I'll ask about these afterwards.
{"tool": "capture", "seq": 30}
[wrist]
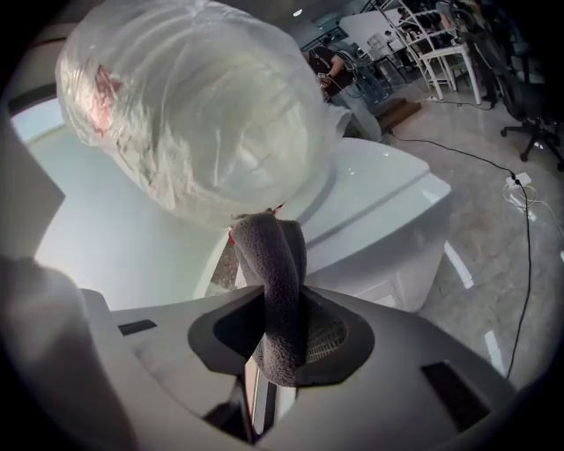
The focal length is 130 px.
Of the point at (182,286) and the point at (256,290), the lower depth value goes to the point at (256,290).
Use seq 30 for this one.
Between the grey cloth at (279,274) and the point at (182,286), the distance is twenty-four inches.
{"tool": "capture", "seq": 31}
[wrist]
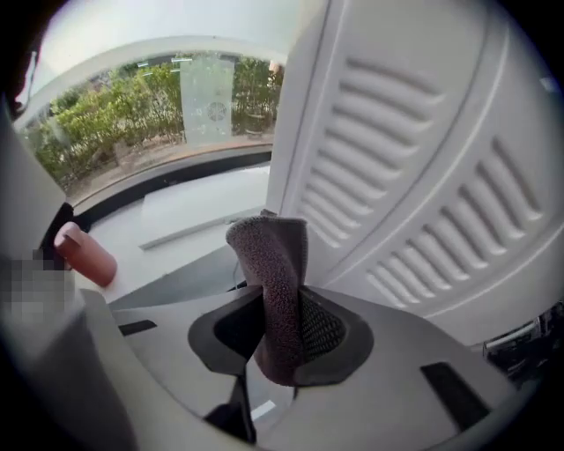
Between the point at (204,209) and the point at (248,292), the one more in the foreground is the point at (248,292).
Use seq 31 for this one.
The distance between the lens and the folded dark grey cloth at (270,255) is four inches.
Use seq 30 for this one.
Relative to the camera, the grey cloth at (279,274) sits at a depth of four inches.
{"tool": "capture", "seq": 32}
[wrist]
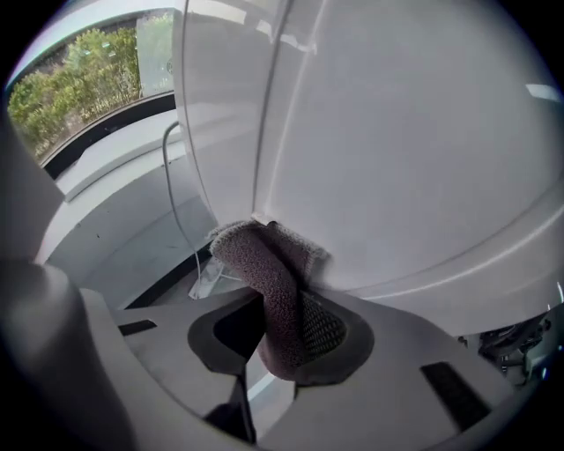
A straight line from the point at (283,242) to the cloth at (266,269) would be one inch long.
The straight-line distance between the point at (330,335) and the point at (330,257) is two inches.
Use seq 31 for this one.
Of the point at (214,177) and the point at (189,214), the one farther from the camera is the point at (214,177).
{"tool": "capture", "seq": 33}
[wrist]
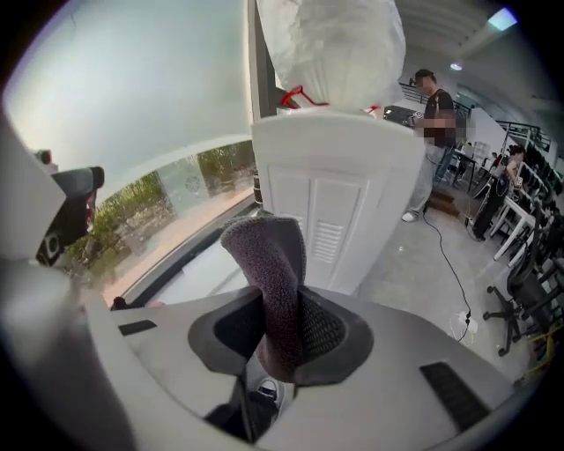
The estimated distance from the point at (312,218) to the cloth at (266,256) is seven inches.
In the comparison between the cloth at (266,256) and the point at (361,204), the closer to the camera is the cloth at (266,256).
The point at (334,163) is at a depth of seven inches.
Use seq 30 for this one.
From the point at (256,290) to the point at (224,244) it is twenty-seven inches.
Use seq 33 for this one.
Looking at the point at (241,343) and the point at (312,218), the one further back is the point at (312,218).
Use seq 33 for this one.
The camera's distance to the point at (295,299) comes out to four inches.
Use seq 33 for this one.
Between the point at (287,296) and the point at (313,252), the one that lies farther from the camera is the point at (313,252).
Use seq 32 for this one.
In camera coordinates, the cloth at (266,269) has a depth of four inches.
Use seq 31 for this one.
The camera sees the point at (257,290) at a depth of three inches.
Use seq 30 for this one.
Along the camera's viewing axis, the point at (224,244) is twenty-eight inches out.
